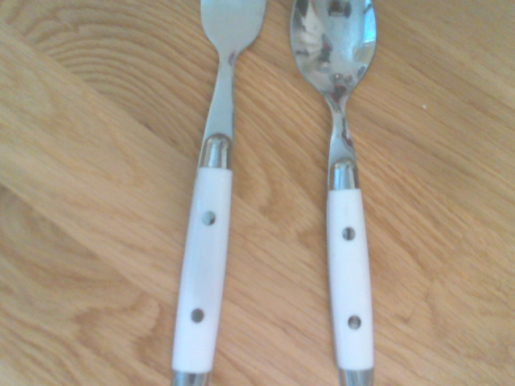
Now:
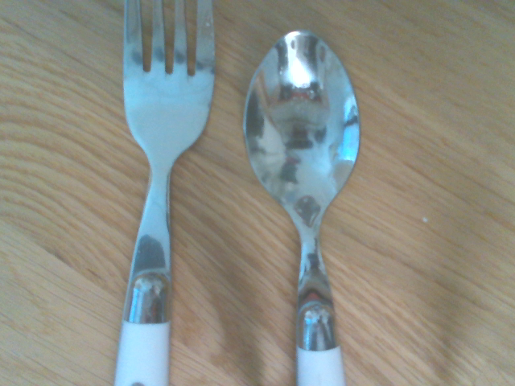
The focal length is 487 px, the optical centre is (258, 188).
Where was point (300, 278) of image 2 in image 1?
[331, 141]
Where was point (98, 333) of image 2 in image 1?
[175, 185]
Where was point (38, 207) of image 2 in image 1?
[133, 89]
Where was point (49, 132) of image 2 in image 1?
[143, 34]
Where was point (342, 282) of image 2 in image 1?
[361, 153]
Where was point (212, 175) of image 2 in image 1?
[264, 70]
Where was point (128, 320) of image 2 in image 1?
[202, 166]
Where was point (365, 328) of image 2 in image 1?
[379, 188]
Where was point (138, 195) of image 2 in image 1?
[208, 83]
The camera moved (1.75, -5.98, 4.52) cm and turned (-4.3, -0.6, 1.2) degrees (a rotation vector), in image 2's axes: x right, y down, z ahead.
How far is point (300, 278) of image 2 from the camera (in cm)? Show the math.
Match in image 1: (331, 141)
Lens distortion: small
Corrected for the turn = (331, 141) rotated by (4.3, 0.6, -1.2) degrees = (336, 102)
Parallax in y = 102 − 278 = -176 px
Pixels from centre = 102 − 188 = -86 px
Depth = (focal length × move down − pixels from centre × move ahead) ÷ parallax = (487 × (-5.98) − (-86) × 4.52) ÷ (-176) = (-2912.26 − (-388.72)) ÷ (-176) = -2523.54 ÷ (-176) = 14.3 cm
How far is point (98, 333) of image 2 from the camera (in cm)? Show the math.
Match in image 1: (175, 185)
Lens distortion: small
Corrected for the turn = (175, 185) rotated by (4.3, 0.6, -1.2) degrees = (180, 150)
Parallax in y = 150 − 333 = -183 px
Pixels from centre = 150 − 188 = -38 px
Depth = (focal length × move down − pixels from centre × move ahead) ÷ parallax = (487 × (-5.98) − (-38) × 4.52) ÷ (-183) = (-2912.26 − (-171.76)) ÷ (-183) = -2740.5 ÷ (-183) = 15.0 cm
